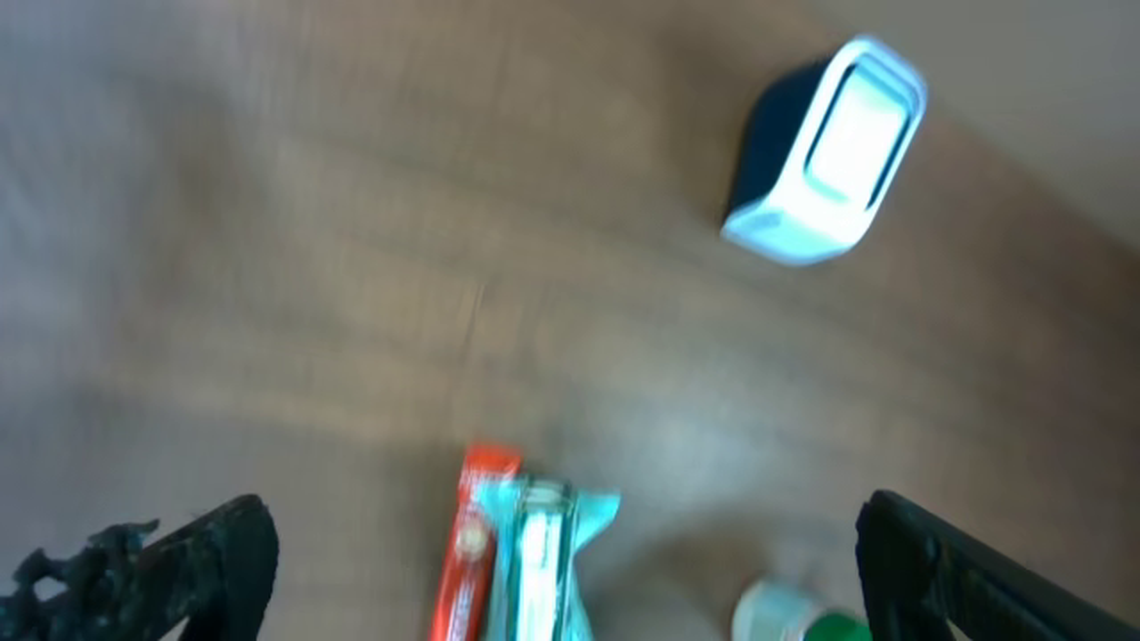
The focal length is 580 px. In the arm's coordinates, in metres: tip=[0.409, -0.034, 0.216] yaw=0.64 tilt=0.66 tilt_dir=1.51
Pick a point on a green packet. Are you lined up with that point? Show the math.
Green packet: at (547, 517)
Spot straight below the gripper: (369, 397)
Gap right in the picture ≈ 0.072 m
Gap up in the picture ≈ -0.052 m
Picture right, in the arm's axes = (cos(yaw), sin(yaw)) = (cos(0.64), sin(0.64)) = (0.802, 0.597)
Picture up, in the arm's axes = (-sin(yaw), cos(yaw)) = (-0.597, 0.802)
Move = gap right × picture right + gap up × picture up = 0.072 × (0.802, 0.597) + (-0.052) × (-0.597, 0.802) = (0.089, 0.001) m
Target = tip + move = (0.409, -0.034) + (0.089, 0.001) = (0.498, -0.033) m
Length of the move = √(0.089² + 0.001²) = 0.089 m
Lined up (within 0.02 m)? 0.089 ≥ 0.02, so no
